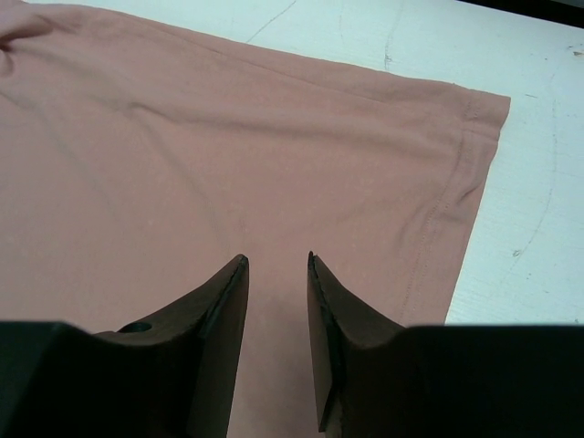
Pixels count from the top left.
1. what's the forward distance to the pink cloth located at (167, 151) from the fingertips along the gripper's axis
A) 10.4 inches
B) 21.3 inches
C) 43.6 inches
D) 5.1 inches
D)
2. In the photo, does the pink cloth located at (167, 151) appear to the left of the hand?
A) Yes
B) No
A)
